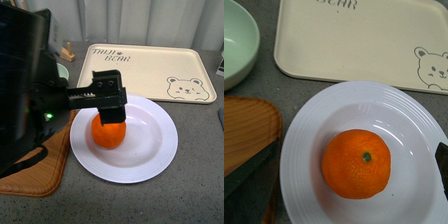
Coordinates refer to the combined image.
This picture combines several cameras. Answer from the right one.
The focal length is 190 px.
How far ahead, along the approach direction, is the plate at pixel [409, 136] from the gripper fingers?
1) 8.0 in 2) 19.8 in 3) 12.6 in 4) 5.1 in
4
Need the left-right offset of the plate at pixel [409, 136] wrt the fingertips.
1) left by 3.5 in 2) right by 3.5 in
2
